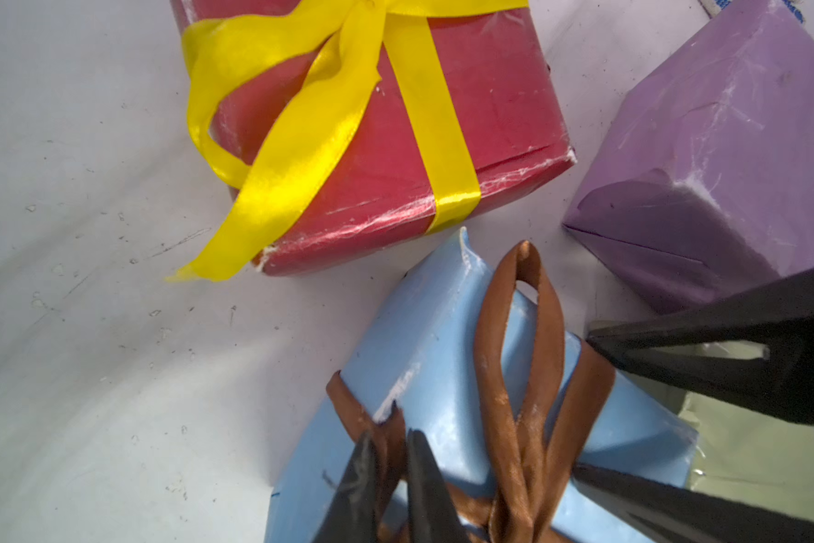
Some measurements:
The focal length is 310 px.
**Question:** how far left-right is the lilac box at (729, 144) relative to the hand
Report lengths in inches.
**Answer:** right by 6.2 in

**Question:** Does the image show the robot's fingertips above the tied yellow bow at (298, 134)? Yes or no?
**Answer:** no

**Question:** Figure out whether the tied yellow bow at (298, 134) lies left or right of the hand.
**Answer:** left

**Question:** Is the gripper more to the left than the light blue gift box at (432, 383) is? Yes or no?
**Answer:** yes

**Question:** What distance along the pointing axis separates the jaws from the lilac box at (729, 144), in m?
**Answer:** approximately 0.093 m

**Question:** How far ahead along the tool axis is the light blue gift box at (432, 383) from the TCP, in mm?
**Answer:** approximately 14 mm

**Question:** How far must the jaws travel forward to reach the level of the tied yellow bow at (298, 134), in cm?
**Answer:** approximately 3.1 cm

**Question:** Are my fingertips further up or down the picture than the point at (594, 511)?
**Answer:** up

